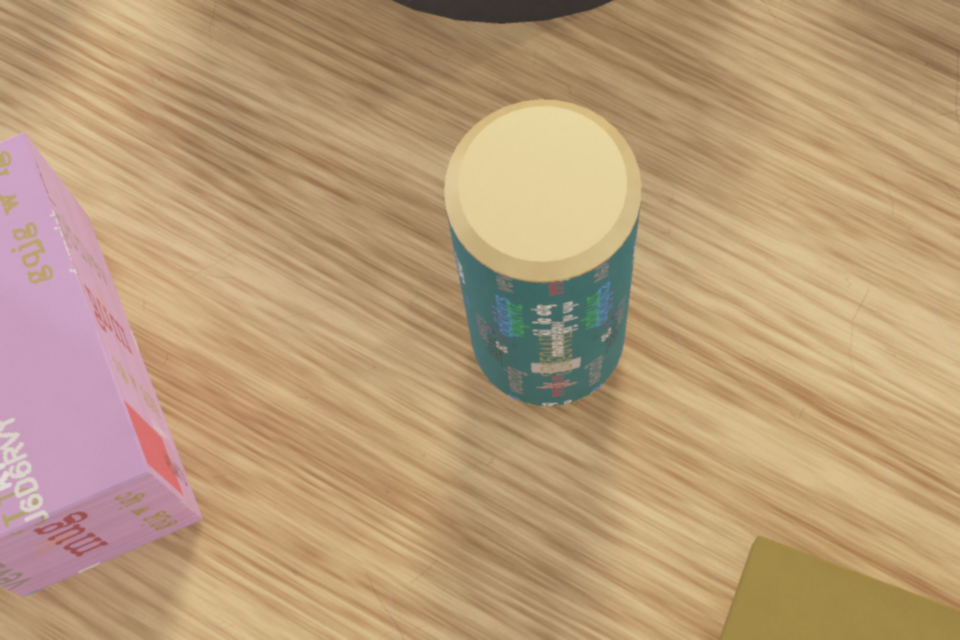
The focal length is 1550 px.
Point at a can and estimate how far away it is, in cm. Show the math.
Pixel: (544, 247)
Endpoints: (453, 246), (633, 259)
Size in the image = sqrt((633 - 453)^2 + (259 - 246)^2) = 180 px
True size: about 5.1 cm
Depth = focal length * true size / size in the image = 1550 * 5.1 / 180 = 43.9 cm
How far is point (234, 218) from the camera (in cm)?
56.1
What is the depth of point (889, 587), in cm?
48.7
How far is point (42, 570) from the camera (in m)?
0.502
